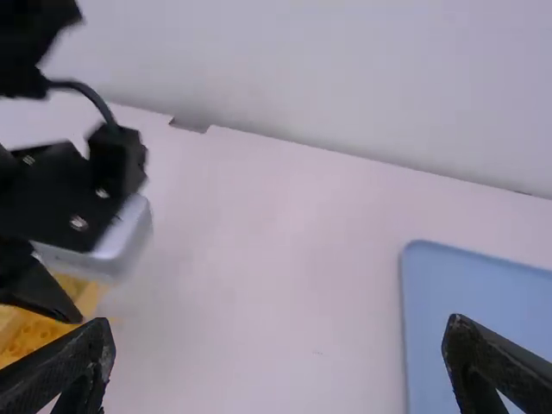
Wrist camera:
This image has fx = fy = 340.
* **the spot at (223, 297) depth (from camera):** 355 millimeters
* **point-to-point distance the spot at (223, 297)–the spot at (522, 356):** 312 millimeters
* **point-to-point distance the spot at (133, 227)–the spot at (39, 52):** 97 millimeters
